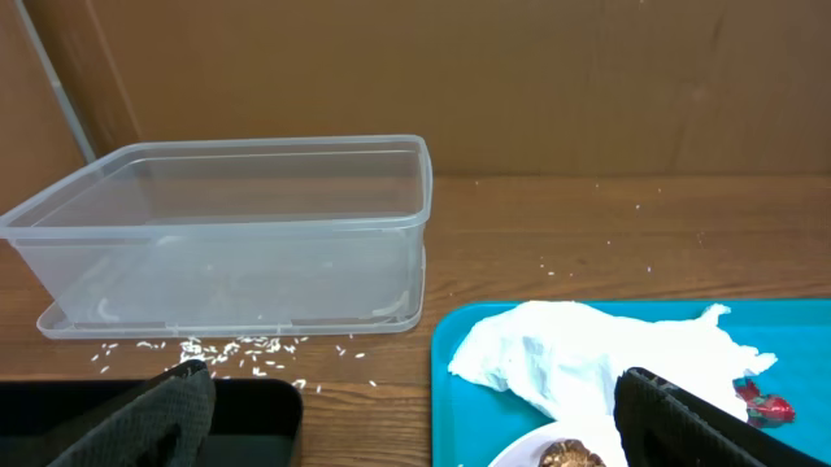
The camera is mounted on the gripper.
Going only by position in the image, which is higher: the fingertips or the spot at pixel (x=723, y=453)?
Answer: the fingertips
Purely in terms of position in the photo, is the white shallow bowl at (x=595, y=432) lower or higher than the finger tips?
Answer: lower
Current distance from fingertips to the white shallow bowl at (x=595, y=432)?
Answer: 19.4 centimeters
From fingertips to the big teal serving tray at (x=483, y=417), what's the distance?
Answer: 19.7 centimeters
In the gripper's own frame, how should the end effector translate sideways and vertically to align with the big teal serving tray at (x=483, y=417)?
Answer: right by 4.3 centimeters and down by 15.1 centimeters
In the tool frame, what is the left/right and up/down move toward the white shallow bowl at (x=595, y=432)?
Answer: right by 10.2 centimeters and down by 13.5 centimeters
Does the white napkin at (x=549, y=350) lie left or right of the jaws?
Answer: right
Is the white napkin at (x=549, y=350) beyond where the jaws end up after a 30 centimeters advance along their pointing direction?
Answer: no
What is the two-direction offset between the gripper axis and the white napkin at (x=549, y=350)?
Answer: right by 8.3 centimeters and down by 11.0 centimeters
